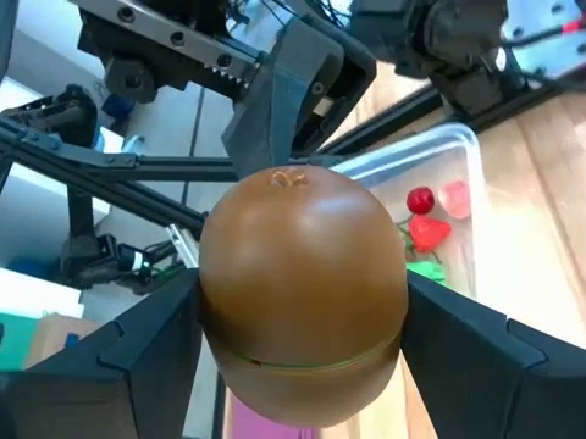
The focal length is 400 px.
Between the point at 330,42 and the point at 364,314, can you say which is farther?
the point at 330,42

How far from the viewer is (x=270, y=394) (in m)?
0.088

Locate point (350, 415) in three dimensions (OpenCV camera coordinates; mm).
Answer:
(14, 47, 97)

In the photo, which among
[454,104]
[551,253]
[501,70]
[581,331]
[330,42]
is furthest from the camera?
[454,104]

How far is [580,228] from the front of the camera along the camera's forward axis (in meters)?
0.283

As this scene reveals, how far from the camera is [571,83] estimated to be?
0.314 metres

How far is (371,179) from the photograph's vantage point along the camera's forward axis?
0.398m

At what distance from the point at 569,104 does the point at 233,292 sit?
348 mm

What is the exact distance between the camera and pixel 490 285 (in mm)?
267

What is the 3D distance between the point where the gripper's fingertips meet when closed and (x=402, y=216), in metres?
0.298

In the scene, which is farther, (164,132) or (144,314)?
(164,132)

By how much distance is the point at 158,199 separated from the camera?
1.535ft

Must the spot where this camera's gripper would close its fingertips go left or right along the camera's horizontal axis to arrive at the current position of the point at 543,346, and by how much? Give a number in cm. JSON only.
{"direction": "right", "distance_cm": 3.7}

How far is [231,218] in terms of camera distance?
0.089 metres

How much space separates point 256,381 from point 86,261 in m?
0.613

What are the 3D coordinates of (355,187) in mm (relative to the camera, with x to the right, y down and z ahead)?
(14, -8, 94)

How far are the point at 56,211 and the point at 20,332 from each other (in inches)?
48.94

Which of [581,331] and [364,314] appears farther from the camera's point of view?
[581,331]

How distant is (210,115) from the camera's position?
2679mm

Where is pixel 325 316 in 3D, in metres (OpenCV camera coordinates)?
(0.006, 0.020, 0.081)

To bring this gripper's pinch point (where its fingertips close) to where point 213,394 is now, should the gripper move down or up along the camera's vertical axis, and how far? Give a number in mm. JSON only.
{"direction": "down", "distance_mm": 195}

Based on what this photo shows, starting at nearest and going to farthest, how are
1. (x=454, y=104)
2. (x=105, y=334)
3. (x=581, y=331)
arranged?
1. (x=105, y=334)
2. (x=581, y=331)
3. (x=454, y=104)

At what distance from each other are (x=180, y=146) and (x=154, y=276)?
91.39 inches

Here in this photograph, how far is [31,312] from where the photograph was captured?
9.458 feet

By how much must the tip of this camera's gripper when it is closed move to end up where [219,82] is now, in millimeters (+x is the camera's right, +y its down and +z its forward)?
(-37, -78, 61)

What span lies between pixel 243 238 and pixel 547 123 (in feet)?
1.096

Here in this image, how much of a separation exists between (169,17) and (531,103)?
0.304m
